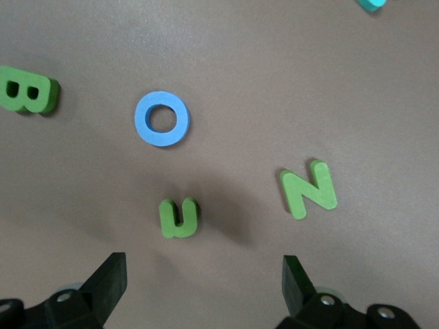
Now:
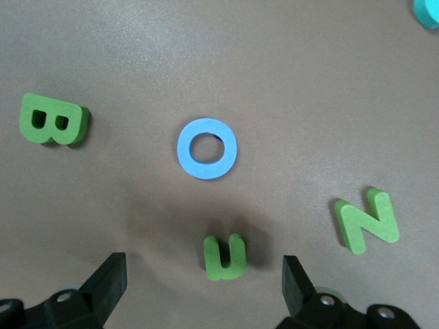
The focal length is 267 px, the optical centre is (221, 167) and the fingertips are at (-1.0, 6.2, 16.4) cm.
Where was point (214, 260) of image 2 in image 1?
[169, 220]
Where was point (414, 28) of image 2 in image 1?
[357, 11]
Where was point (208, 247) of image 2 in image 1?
[164, 208]
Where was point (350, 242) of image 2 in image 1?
[292, 208]
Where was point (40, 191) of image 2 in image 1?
[17, 154]
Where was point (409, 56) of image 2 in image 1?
[350, 37]
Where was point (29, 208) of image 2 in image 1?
[7, 169]
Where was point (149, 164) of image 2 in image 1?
[111, 131]
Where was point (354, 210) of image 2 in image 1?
[296, 178]
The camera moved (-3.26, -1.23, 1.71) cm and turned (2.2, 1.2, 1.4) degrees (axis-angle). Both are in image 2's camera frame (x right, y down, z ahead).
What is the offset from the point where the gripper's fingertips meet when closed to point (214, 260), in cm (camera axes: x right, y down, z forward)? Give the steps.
Match in image 1: (169, 220)
Lens distortion: small
With the camera's turn undone = (169, 220) rotated by (-2.2, -1.2, -1.4) degrees = (164, 232)
Shift in x = 164 - 214 = -50 px
Pixels from centre = 164 - 221 = -57 px
Depth = (focal length * move right - pixels from centre * move ahead) / shift = (267 * (-3.26) - (-57) * 1.71) / (-50) = (-870.42 - (-97.47)) / (-50) = -772.95 / (-50) = 15.5 cm
Right of the camera = (x - centre x) * depth / focal length = (214 - 221) * 15.5 / 267 = -0.4 cm
Down from the camera = (y - centre y) * depth / focal length = (260 - 167) * 15.5 / 267 = 5.4 cm
Offset = (right, down, depth) - fingertips = (-0.4, 5.4, 15.5) - (-1.0, 6.2, 16.4) = (0.6, -0.8, -0.9) cm
Would the fingertips close on that exact spot? yes
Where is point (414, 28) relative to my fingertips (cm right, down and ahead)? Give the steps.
Match in image 1: (357, 11)
Lens distortion: small
With the camera's turn undone = (357, 11) rotated by (-2.2, -1.2, -1.4) degrees = (344, 23)
Shift in x = 344 - 414 = -70 px
Pixels from centre = 344 - 221 = 123 px
Depth = (focal length * move right - pixels from centre * move ahead) / shift = (267 * (-3.26) - 123 * 1.71) / (-70) = (-870.42 - 210.33) / (-70) = -1080.75 / (-70) = 15.4 cm
Right of the camera: about 11.3 cm
Down from the camera: about -8.1 cm
Offset = (right, down, depth) - fingertips = (11.3, -8.1, 15.4) - (-1.0, 6.2, 16.4) = (12.3, -14.3, -1.0) cm
Would the fingertips close on that exact spot? no
